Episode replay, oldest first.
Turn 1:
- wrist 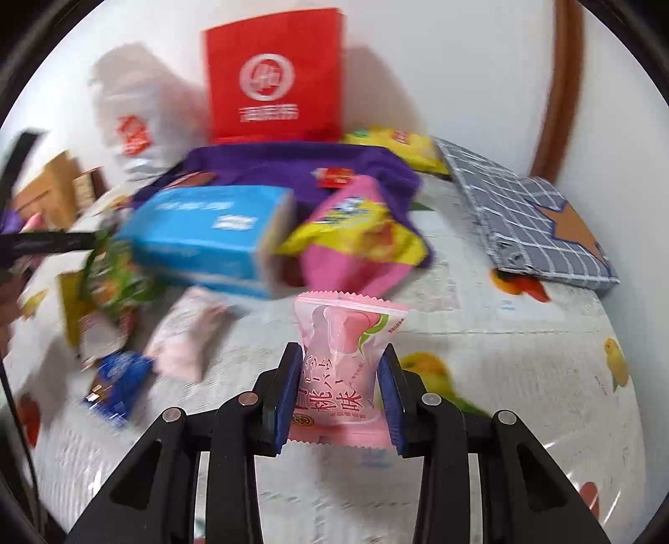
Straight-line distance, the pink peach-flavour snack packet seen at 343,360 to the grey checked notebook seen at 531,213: 37.7 cm.
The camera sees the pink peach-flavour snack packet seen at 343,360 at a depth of 10.0 cm.
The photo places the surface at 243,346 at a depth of 16.6 cm.
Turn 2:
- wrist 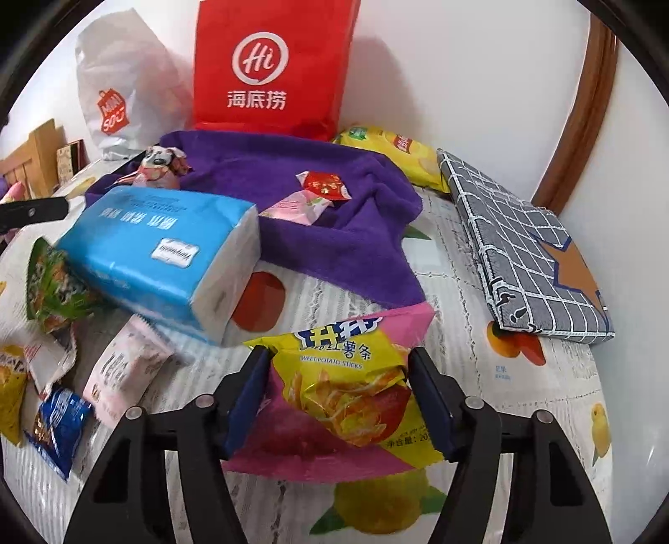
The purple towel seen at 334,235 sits 17.9 cm from the camera.
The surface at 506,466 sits 11.5 cm from the camera.
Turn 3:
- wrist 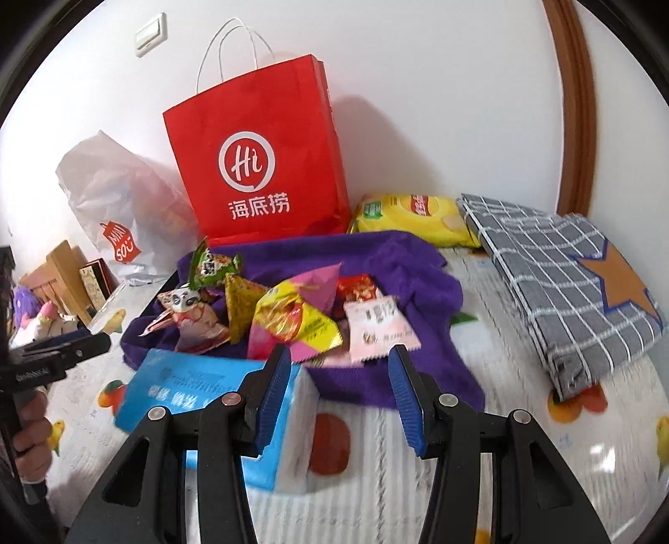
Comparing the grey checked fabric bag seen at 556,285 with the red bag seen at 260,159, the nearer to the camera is the grey checked fabric bag.
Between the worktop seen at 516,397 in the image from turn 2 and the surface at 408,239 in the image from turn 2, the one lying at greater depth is the surface at 408,239 in the image from turn 2.
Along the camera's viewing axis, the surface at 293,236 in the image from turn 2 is 18.2 cm out.
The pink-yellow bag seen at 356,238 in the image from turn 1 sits 16.5 cm from the camera.
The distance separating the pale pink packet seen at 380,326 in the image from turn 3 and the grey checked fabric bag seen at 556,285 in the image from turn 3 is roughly 22.0 cm.
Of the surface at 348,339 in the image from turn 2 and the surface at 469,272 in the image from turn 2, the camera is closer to the surface at 348,339 in the image from turn 2.
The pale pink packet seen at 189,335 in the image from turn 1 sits 14.7 cm from the camera.
